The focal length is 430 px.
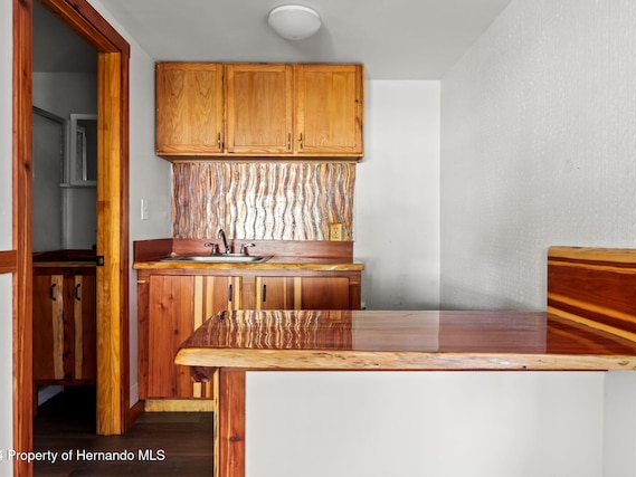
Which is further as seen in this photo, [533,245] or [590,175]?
[533,245]

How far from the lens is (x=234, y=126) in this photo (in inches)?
117

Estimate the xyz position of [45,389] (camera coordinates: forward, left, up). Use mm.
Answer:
(3002, 1908, -1056)

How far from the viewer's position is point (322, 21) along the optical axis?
242 cm

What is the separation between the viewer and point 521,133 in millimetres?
1983

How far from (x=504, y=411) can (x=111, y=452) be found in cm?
203

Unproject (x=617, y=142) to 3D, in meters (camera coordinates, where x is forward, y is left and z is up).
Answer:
(1.33, -0.93, 0.30)

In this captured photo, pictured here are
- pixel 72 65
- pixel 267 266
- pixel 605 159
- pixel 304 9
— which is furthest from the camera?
pixel 72 65

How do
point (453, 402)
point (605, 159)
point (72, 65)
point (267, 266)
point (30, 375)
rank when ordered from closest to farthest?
1. point (453, 402)
2. point (605, 159)
3. point (30, 375)
4. point (267, 266)
5. point (72, 65)

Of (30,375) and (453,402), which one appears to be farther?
(30,375)

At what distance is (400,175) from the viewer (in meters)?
3.39

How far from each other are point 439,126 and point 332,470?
2.85 meters

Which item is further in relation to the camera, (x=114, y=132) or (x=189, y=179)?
(x=189, y=179)

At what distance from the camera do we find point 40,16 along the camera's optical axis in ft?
8.25

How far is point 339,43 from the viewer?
106 inches

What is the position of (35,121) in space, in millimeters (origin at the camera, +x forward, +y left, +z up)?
(3192, 2104, 874)

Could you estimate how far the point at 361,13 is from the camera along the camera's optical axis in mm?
2323

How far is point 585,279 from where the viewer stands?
4.52 feet

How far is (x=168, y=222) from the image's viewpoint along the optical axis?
10.7 feet

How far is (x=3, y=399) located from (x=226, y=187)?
209 cm

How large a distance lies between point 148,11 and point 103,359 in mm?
1947

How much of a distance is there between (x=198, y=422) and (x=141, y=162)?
1675 millimetres

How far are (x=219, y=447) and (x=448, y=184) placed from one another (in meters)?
2.56
